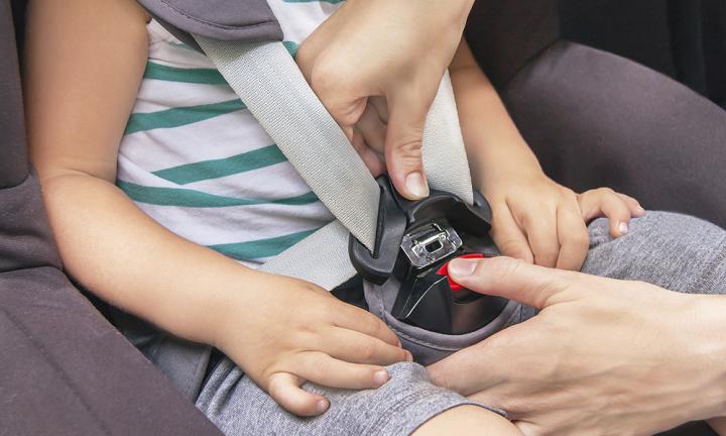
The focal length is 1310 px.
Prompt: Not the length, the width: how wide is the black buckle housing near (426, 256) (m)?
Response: I'd estimate 0.070 meters.

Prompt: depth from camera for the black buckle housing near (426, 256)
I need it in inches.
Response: 27.0 inches or so.

